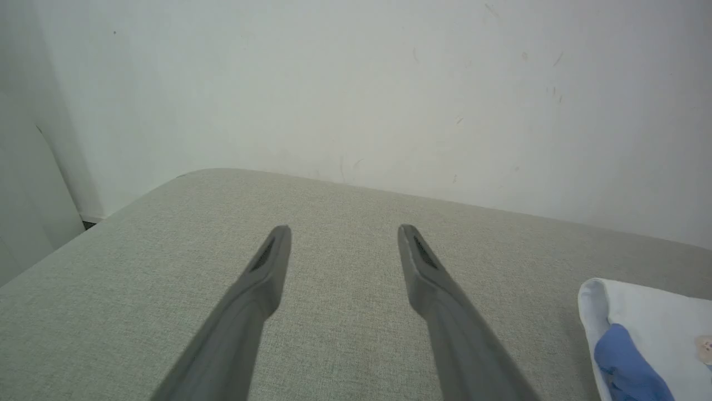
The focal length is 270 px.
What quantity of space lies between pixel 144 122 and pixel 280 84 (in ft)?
1.28

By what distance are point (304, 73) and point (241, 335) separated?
0.59 meters

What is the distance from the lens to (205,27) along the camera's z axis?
0.56 m

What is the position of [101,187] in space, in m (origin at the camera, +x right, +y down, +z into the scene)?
(-0.786, -0.021, 0.827)

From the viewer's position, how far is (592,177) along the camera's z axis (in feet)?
1.97

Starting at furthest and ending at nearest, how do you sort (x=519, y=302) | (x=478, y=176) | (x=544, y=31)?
(x=478, y=176) → (x=544, y=31) → (x=519, y=302)

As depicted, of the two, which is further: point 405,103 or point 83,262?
point 405,103

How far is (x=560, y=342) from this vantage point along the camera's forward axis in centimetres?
23.6

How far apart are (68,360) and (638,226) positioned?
102.5cm

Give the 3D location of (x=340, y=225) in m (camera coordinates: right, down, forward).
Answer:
(-0.019, 0.044, 0.376)

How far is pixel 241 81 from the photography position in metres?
0.60

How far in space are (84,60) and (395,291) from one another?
88.4 cm

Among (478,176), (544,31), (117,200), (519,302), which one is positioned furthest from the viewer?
(117,200)

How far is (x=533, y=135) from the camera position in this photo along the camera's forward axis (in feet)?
1.88

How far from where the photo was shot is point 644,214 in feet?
2.04

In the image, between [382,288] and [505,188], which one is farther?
[505,188]

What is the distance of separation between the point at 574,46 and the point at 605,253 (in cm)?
38.0

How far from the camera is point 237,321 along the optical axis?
6.4 cm

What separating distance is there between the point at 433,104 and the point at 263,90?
1.220 ft

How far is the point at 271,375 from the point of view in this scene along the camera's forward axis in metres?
0.20

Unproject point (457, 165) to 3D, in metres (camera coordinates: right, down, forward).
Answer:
(0.240, -0.065, 0.631)

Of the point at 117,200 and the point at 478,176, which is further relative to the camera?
the point at 117,200

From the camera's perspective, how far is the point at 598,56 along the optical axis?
484 mm
